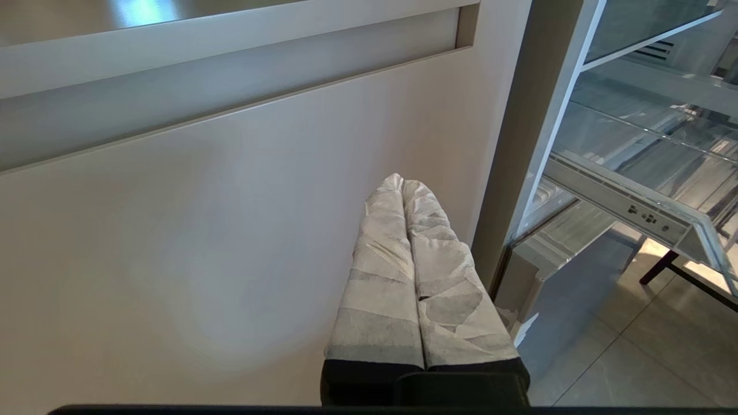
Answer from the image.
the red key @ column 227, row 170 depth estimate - Red key not found.
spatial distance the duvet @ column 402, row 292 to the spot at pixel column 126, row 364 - Not visible.
est. distance the beige cabinet door @ column 173, row 241 to the spot at pixel column 244, row 353 - 6 in.
